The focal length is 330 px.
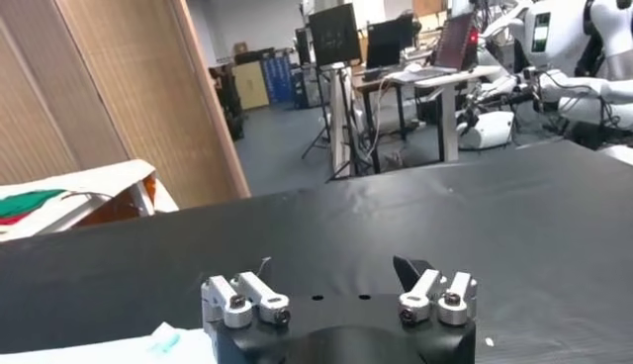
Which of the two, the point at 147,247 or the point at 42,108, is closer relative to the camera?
the point at 147,247

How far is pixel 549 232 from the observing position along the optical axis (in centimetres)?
36.5

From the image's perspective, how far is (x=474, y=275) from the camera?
0.332 m

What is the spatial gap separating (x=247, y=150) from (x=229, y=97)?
74.74 inches

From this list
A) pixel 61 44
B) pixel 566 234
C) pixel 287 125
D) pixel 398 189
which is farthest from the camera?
pixel 287 125

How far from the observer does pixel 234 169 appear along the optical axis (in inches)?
65.33

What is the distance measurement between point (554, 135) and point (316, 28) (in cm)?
210.2

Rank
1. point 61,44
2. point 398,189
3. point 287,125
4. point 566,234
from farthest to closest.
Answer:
point 287,125
point 61,44
point 398,189
point 566,234

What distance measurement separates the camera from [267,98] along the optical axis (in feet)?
21.620

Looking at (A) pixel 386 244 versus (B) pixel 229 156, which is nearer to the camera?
(A) pixel 386 244

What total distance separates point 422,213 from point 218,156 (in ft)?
5.863

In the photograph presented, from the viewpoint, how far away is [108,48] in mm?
1633

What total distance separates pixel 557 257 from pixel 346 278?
21.8 centimetres

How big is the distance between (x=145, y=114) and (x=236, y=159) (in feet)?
2.151

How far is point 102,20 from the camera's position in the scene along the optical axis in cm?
159.4

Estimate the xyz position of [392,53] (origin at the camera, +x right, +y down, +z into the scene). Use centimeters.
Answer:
(66.4, -120.9, 292.9)

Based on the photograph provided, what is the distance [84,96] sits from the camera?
5.655 ft

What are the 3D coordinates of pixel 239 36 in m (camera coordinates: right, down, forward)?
(-1.512, -2.911, 6.219)

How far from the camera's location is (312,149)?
3745mm

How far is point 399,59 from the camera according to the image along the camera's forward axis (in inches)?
115.24

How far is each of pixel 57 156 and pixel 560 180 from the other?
2.505m

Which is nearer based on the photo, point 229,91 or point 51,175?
point 51,175

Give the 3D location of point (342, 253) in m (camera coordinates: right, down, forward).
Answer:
(0.030, 0.083, 0.412)
